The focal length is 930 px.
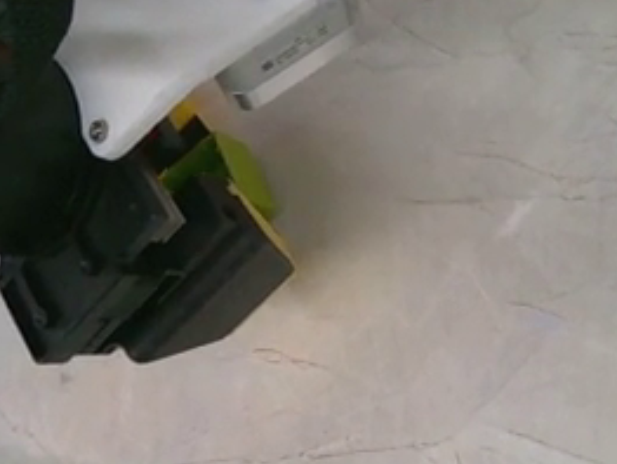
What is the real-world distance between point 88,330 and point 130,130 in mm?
60

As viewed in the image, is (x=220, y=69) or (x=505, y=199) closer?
(x=220, y=69)

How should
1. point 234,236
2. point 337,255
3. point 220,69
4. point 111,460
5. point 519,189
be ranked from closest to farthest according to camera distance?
point 220,69 < point 234,236 < point 519,189 < point 337,255 < point 111,460

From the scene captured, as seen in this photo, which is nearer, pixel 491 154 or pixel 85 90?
pixel 85 90

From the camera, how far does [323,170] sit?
336 mm

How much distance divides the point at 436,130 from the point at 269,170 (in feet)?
0.224

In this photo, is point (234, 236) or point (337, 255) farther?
point (337, 255)

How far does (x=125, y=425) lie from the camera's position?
364 millimetres

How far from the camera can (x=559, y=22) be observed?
299mm

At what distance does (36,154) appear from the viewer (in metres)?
0.230

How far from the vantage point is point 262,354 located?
0.334 m

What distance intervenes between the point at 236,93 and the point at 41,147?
0.182ft

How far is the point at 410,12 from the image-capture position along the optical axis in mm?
330

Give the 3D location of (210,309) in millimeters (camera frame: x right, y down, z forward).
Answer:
(-30, 24, 282)

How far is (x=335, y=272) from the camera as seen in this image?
1.064 feet

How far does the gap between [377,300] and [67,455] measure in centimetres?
15.8

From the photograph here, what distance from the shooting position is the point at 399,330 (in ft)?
1.002

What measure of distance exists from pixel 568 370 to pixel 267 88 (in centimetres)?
11.9

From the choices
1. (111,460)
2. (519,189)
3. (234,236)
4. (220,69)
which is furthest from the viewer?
(111,460)

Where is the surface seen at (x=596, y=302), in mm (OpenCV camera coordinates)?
(84, 21, 272)

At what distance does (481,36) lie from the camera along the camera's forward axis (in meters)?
0.313

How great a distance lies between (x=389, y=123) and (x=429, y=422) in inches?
4.07

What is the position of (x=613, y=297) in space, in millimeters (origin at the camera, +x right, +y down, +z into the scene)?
(88, 19, 269)
